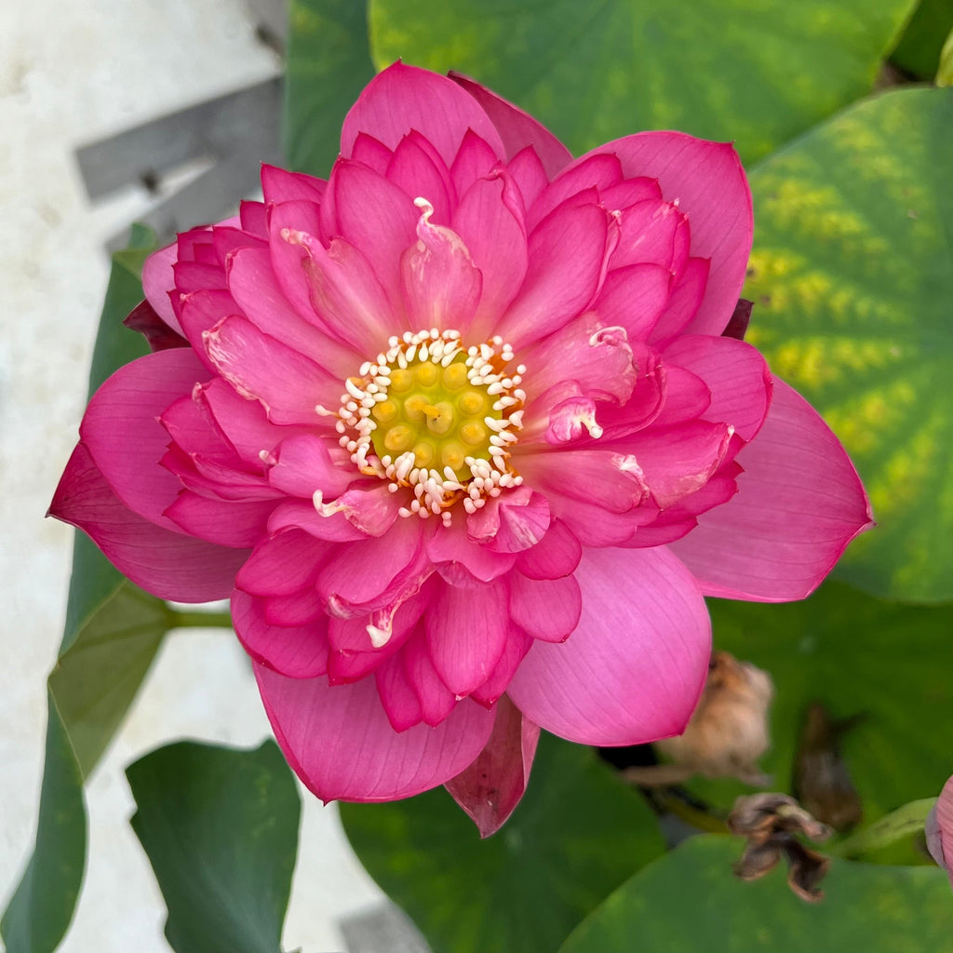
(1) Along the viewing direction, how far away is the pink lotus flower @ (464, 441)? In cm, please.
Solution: 33 centimetres.
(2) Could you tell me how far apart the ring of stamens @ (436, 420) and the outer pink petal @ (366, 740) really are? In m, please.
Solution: 0.07 metres.
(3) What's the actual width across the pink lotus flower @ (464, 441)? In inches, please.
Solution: 6 inches.
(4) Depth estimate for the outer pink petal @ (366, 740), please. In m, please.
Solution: 0.31 metres.
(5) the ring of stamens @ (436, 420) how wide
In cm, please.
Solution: 4 centimetres.
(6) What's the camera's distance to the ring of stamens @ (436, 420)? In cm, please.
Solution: 33 centimetres.
